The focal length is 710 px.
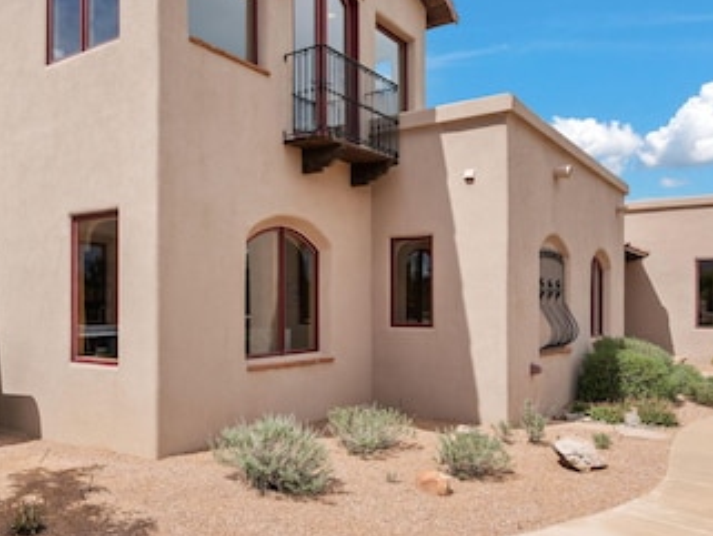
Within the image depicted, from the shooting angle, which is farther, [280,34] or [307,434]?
[280,34]

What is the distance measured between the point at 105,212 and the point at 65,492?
3.29 metres

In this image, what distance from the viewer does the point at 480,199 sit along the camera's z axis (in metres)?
10.6

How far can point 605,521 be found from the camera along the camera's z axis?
22.3 ft

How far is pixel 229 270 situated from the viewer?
8658 mm

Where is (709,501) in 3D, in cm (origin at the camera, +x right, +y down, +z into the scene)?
(334, 224, 763)

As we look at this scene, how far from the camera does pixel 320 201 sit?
412 inches

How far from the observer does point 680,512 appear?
7207mm

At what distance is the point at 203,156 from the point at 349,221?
3.39 meters

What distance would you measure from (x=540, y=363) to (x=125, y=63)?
775 cm

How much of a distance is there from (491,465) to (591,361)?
6.58m

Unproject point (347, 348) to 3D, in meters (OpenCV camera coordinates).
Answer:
(-0.18, 1.21, 10.98)

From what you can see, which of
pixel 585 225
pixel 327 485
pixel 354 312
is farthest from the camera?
pixel 585 225

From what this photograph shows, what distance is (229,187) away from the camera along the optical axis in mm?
8721

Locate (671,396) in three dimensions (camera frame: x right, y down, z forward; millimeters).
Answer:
(5308, 2186, 13379)

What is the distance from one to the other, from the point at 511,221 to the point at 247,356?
423 centimetres

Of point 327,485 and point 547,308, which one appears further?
point 547,308

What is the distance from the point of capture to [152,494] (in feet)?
21.0

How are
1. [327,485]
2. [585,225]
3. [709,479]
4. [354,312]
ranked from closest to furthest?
[327,485] → [709,479] → [354,312] → [585,225]

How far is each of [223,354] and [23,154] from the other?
384 cm

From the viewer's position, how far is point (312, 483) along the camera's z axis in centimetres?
678

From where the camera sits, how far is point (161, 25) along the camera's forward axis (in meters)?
7.63

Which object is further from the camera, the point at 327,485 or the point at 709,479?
the point at 709,479
